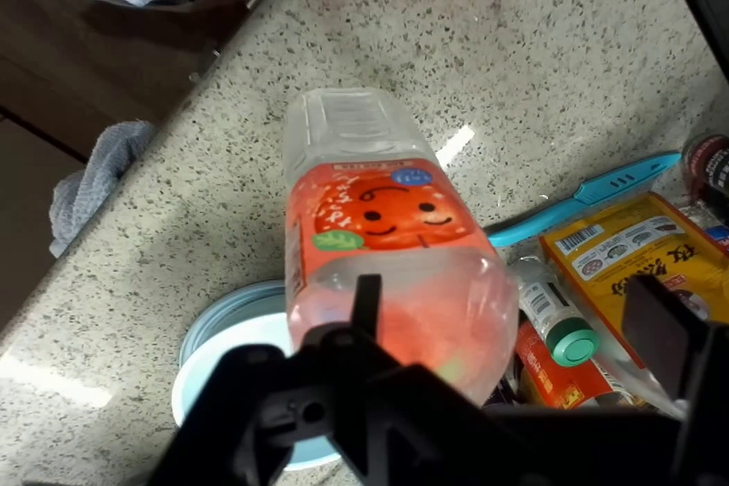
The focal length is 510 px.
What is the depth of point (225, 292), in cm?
44.7
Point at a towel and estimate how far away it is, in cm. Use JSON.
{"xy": [102, 173], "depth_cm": 44.4}
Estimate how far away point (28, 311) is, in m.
0.417
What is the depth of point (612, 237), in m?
0.458
